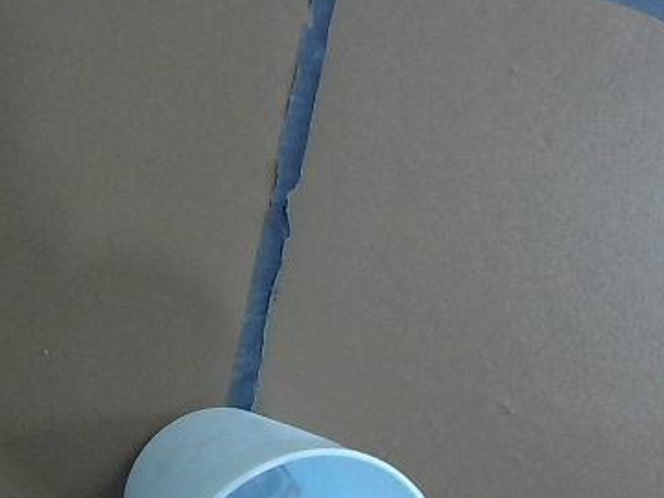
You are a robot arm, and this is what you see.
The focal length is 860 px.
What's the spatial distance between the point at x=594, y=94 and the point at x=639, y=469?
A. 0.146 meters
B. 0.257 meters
A.
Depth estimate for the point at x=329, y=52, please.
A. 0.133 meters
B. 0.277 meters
B.
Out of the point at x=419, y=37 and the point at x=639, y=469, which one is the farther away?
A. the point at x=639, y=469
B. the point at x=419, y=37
A.
